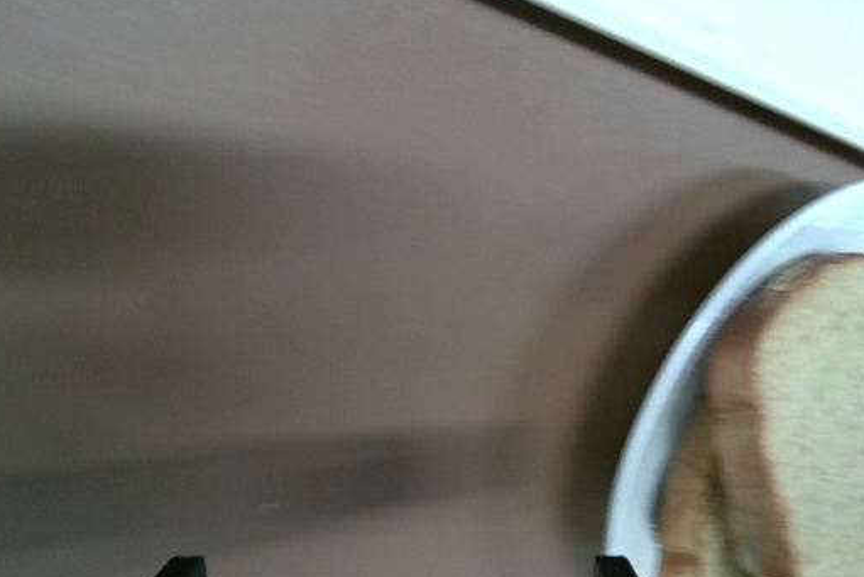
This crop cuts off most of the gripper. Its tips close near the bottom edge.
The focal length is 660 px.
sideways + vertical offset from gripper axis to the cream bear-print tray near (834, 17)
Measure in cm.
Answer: right 15.3; up 16.6
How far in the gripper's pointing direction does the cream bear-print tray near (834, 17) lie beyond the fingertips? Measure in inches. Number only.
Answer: 3.4
